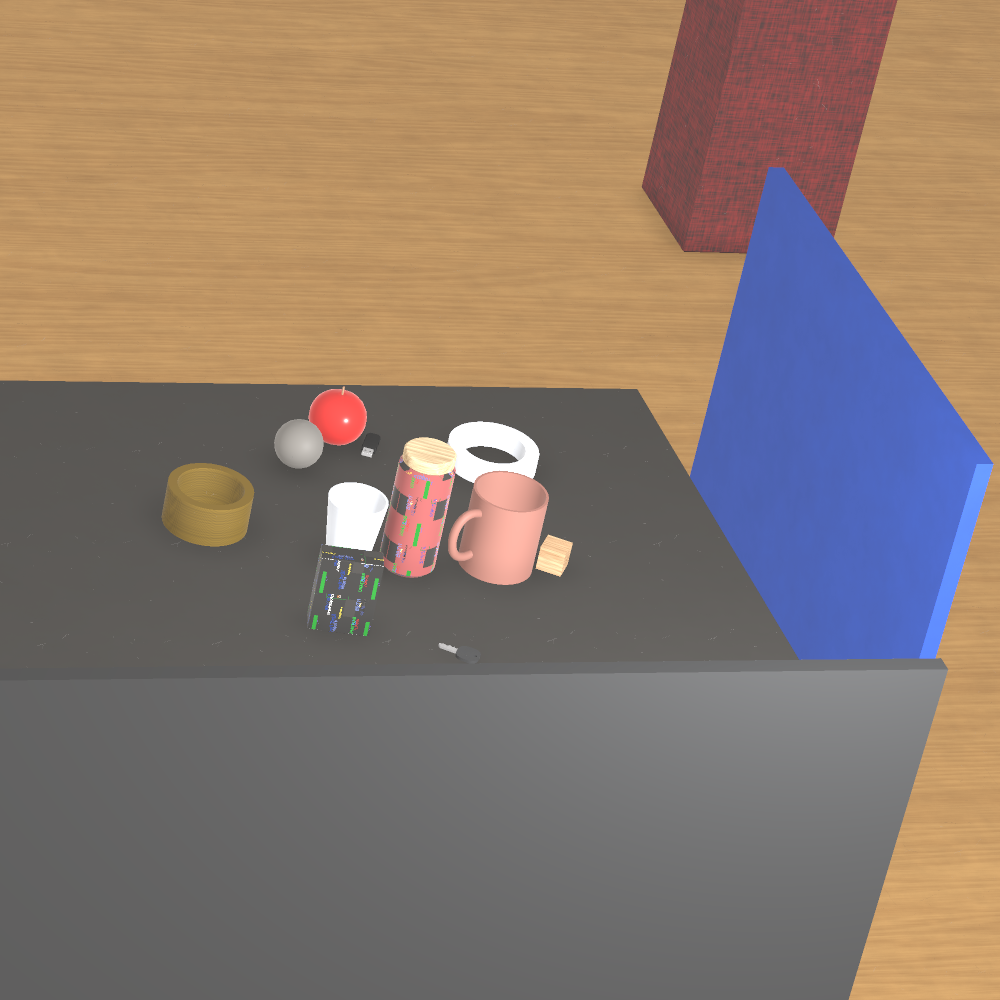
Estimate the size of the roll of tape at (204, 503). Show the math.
Real span ≈ 9.6 cm
Edges: (165, 496), (250, 512)
Apparent span = sqrt((250 - 165)^2 + (512 - 496)^2) = 86 px
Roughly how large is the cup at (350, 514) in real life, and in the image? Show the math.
Real span ≈ 6.2 cm
Edges: (327, 511), (382, 519)
Apparent span = sqrt((382 - 327)^2 + (519 - 511)^2) = 56 px
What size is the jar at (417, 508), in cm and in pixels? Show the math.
Real span ≈ 16.0 cm
Edges: (403, 576), (433, 439)
Apparent span = sqrt((433 - 403)^2 + (576 - 439)^2) = 140 px
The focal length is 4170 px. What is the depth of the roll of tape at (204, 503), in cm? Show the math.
Depth = focal length * real span / apparent span = 4170 * 9.6 / 86 = 465.5 cm
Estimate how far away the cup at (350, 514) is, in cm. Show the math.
Depth = focal length * real span / apparent span = 4170 * 6.2 / 56 = 461.7 cm
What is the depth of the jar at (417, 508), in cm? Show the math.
Depth = focal length * real span / apparent span = 4170 * 16.0 / 140 = 476.6 cm
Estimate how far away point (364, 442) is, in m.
4.873
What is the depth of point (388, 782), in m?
4.209
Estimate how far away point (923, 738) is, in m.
4.390
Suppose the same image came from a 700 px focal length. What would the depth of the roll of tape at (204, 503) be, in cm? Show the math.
Depth = focal length * real span / apparent span = 700 * 9.6 / 86 = 78.1 cm
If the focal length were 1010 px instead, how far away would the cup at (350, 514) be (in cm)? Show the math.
Depth = focal length * real span / apparent span = 1010 * 6.2 / 56 = 111.8 cm
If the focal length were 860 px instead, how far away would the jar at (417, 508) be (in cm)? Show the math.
Depth = focal length * real span / apparent span = 860 * 16.0 / 140 = 98.3 cm
